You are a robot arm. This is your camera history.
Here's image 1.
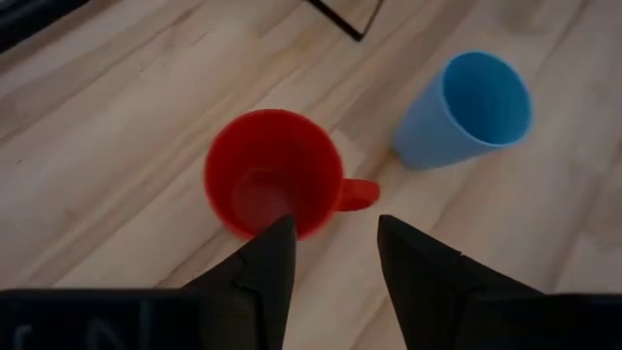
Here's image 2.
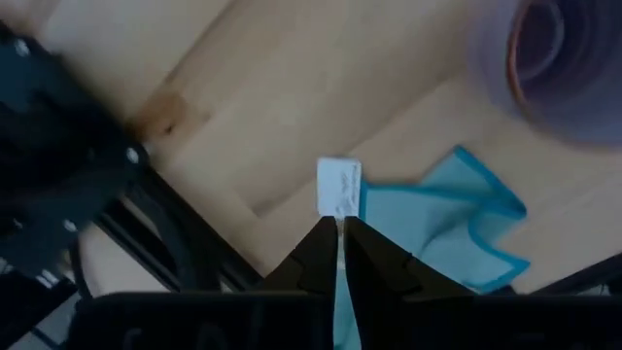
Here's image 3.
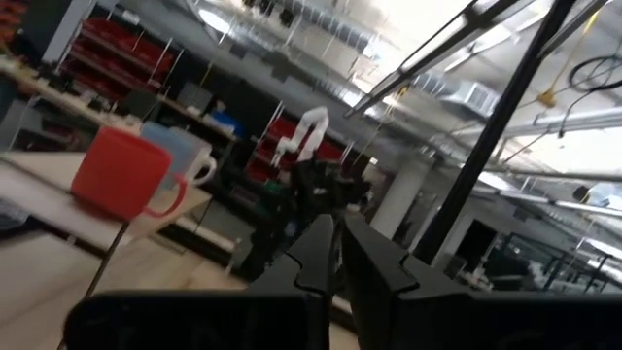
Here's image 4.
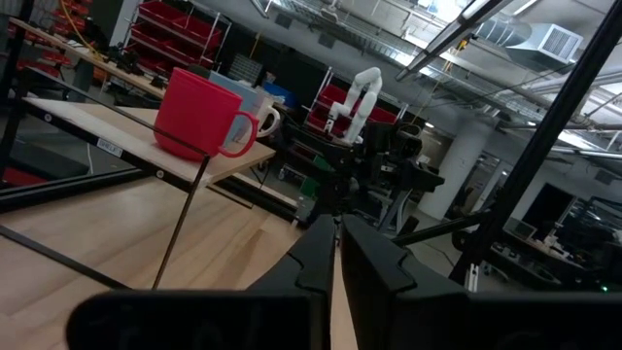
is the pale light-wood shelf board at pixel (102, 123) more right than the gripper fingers no
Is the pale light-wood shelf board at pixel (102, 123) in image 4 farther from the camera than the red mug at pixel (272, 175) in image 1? yes
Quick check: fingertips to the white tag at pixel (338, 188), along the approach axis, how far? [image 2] around 14.6 cm
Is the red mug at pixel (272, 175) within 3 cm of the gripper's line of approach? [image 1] no
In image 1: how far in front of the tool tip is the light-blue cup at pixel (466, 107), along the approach around 18.8 cm
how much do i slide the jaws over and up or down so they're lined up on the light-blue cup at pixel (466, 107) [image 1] right 12.6 cm, then up 2.0 cm
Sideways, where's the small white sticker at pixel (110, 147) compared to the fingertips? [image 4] left 21.7 cm
